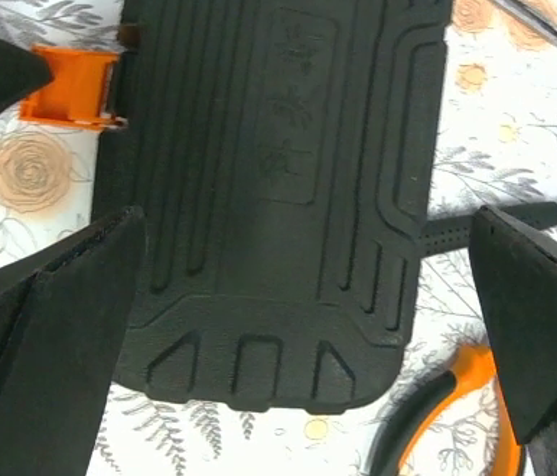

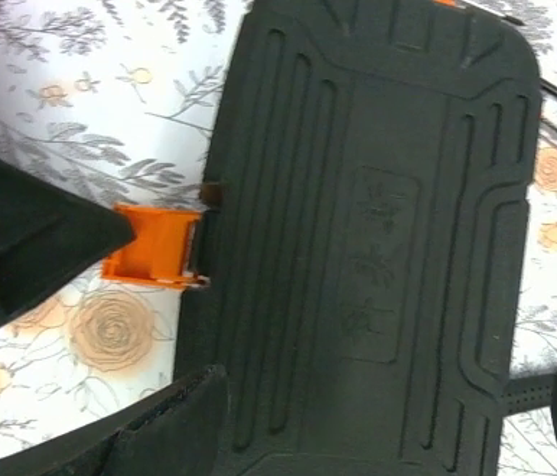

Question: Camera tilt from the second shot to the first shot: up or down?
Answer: down

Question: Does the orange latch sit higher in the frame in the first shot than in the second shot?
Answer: yes

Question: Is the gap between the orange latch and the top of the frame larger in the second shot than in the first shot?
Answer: yes

